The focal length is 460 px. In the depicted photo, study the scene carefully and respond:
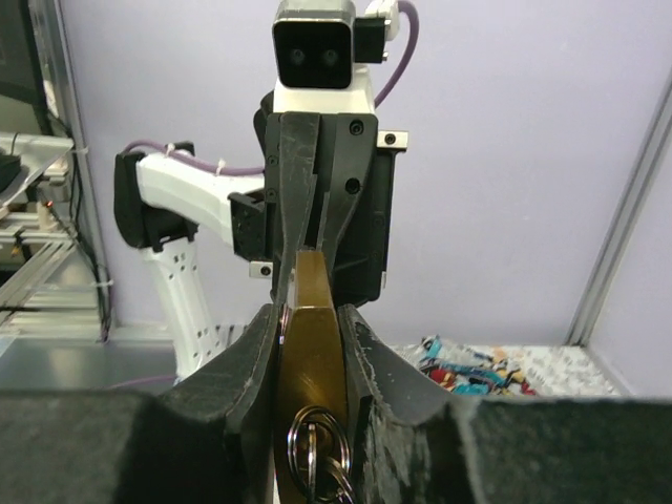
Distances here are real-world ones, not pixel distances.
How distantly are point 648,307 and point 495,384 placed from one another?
339mm

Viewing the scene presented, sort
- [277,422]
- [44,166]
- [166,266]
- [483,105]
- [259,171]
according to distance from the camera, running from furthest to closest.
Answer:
[483,105] → [44,166] → [166,266] → [259,171] → [277,422]

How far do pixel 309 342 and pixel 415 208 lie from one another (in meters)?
0.798

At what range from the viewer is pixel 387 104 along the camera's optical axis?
0.782 m

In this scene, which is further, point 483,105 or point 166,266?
point 483,105

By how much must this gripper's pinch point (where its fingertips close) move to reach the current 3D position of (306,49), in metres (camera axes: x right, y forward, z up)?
(-0.008, 0.088, 0.126)

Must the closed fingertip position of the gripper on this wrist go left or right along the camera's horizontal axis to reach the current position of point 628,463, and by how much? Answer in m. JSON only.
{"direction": "right", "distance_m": 0.028}

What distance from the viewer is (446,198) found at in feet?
2.859

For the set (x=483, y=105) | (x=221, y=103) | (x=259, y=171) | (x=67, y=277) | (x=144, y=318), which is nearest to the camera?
(x=259, y=171)

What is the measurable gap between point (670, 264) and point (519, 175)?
0.974 ft

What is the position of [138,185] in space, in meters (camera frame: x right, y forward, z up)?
(-0.226, 0.506, 0.076)

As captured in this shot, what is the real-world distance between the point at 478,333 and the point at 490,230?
0.253m

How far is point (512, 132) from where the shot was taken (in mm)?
823

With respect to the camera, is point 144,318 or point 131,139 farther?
point 144,318

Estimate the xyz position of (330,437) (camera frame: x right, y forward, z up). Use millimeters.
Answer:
(-1, 93, -38)

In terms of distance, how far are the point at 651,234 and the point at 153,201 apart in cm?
86.3

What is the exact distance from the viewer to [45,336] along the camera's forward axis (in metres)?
0.874

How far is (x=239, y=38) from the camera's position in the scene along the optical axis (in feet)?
2.300

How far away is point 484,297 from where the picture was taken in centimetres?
98.3

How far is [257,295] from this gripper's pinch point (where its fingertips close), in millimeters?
804

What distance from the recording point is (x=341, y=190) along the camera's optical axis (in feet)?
0.731

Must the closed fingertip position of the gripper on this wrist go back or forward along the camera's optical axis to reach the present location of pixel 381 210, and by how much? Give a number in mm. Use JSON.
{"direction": "forward", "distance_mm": 103}

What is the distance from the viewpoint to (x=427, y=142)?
831 mm

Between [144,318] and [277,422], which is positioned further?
[144,318]

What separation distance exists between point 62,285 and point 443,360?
88.4 centimetres

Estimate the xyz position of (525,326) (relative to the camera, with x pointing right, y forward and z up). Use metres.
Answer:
(0.421, 1.028, -0.165)

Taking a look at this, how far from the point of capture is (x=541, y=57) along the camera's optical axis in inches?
30.24
